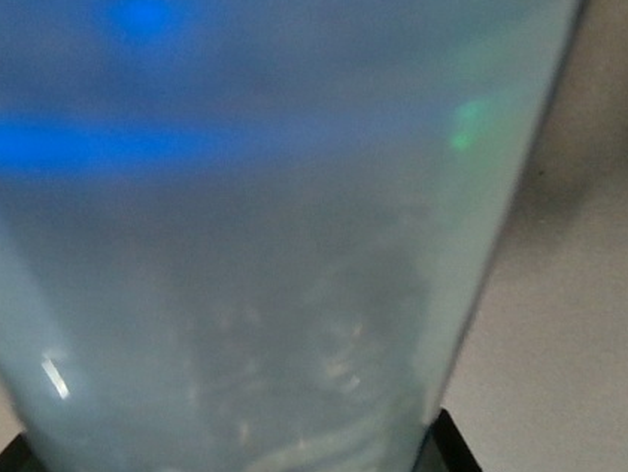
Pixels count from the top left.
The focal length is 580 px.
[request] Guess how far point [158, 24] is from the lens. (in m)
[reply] 0.09m
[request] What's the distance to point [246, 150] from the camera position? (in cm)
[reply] 11cm
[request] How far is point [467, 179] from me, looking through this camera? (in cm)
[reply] 12cm
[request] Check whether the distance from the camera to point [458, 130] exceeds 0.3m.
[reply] no
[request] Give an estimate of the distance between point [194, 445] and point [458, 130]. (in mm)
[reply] 91mm
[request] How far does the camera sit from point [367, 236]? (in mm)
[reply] 126mm
